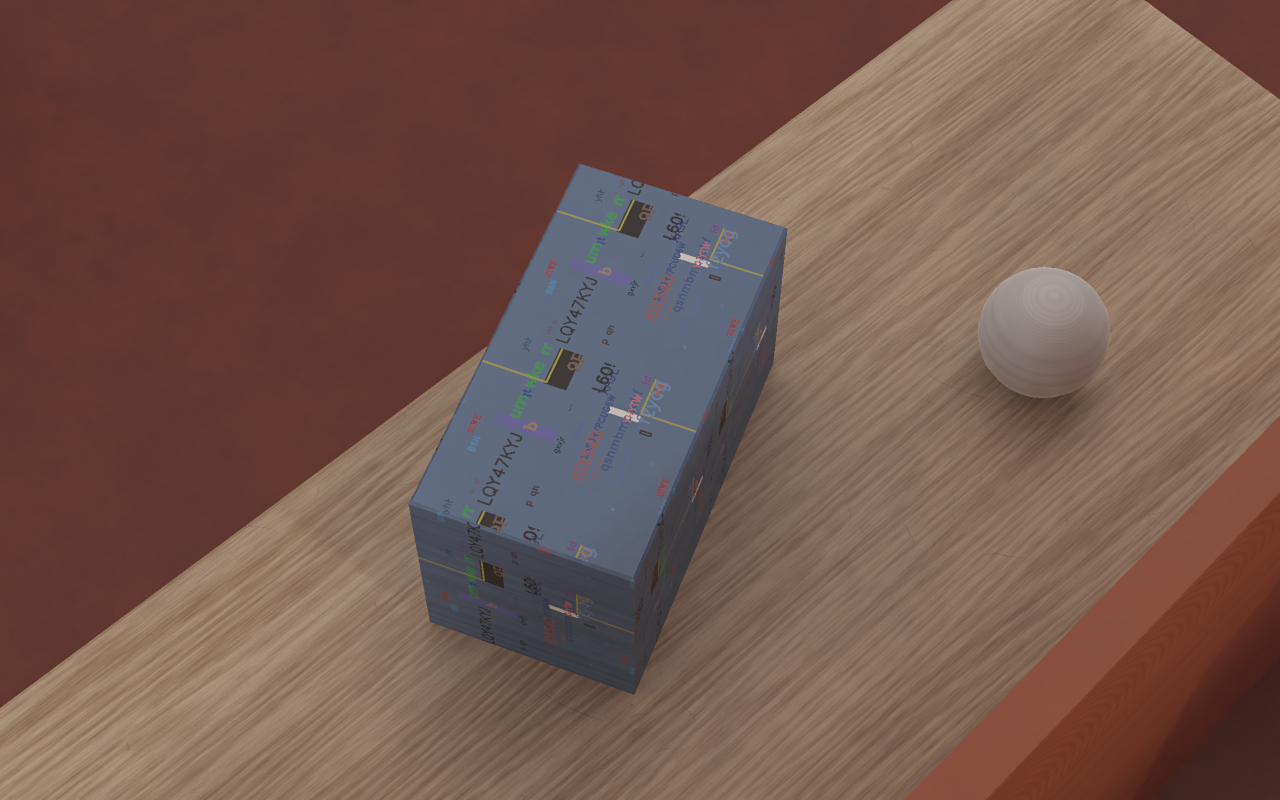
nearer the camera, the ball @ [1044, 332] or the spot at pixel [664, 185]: the ball @ [1044, 332]
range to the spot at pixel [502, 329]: 0.600 metres
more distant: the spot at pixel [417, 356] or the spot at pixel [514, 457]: the spot at pixel [417, 356]
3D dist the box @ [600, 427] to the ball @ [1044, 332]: 0.146 metres
